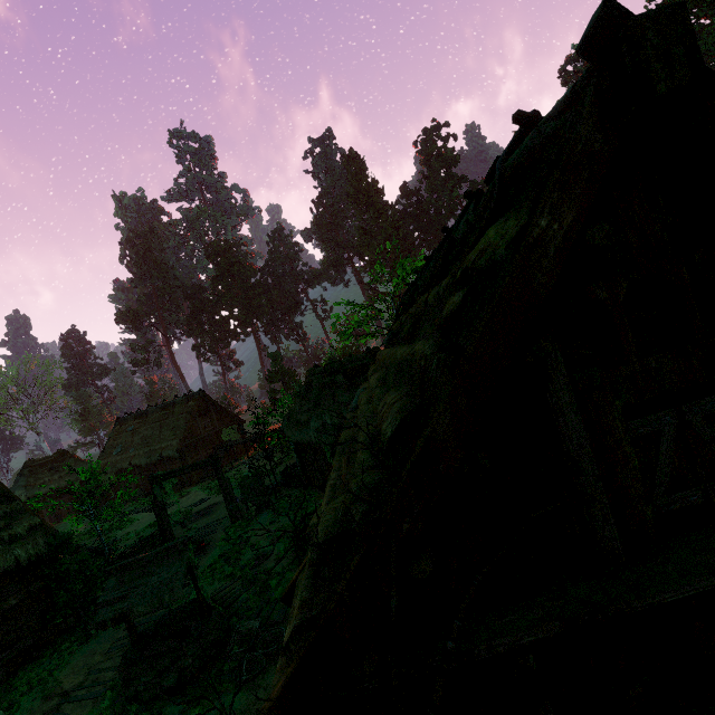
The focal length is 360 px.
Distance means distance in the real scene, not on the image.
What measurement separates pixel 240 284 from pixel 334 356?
91.7ft

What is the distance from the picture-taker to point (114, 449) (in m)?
35.6

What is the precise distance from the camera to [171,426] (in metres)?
33.3

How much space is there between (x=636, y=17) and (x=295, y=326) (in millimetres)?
59835

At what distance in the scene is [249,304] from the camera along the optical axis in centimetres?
5728

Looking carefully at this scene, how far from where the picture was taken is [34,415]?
67125 millimetres

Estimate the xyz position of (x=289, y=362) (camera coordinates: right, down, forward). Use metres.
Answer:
(-14.55, 1.08, 76.94)

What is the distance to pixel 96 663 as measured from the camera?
1069 cm

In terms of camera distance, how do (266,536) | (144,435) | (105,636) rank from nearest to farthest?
(105,636), (266,536), (144,435)

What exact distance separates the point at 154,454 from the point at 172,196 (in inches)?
2631

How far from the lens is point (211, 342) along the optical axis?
60.9 m

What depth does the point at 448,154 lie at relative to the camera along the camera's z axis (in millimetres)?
51344

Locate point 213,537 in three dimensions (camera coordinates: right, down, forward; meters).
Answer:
(-7.03, 8.84, 17.52)

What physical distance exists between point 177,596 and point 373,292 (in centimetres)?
5455

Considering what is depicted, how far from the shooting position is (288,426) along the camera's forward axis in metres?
19.3

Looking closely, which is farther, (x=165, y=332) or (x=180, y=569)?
(x=165, y=332)

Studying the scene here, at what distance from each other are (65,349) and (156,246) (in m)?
25.8

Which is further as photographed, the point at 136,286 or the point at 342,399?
the point at 136,286

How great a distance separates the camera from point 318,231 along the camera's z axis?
63.8 m

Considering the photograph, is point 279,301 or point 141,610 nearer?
point 141,610

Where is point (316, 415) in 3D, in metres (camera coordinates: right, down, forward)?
(-1.81, 2.56, 15.89)

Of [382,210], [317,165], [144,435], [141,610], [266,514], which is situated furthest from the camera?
[317,165]

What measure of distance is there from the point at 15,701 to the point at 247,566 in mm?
6562
